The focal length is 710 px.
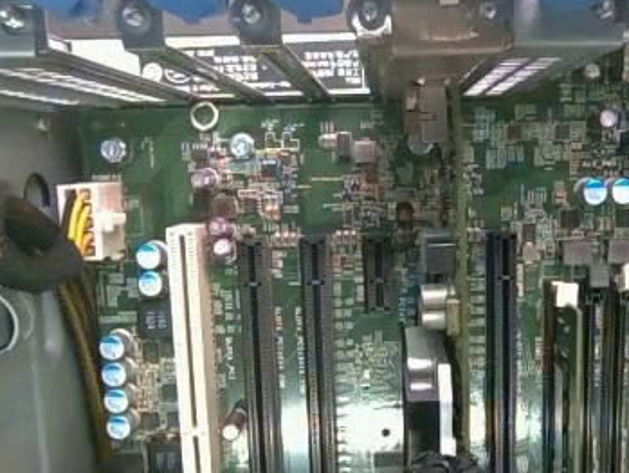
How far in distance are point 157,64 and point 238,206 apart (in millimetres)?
93

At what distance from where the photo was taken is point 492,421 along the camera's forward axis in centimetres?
23.4

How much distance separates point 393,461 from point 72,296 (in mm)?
119

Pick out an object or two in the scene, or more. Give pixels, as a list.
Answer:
- gpu (438, 376)

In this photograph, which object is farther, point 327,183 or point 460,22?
point 327,183

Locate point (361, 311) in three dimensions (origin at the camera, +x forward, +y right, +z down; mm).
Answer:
(238, 16, 25)

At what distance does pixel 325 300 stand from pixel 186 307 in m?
0.044

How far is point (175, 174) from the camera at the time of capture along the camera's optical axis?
0.240 meters

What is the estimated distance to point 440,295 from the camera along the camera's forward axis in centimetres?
17.7

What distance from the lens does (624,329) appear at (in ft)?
0.745

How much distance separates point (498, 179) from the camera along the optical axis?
0.753 feet

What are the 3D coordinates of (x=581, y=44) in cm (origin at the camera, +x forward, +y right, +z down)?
(12.0, 4.6, -3.4)

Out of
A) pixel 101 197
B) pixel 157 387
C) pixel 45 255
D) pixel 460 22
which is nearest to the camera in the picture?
pixel 460 22

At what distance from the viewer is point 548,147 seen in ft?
0.743

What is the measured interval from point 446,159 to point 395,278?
0.140 ft

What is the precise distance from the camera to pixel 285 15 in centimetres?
12.5

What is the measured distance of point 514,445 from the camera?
23.4 cm

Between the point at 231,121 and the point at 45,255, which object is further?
the point at 231,121
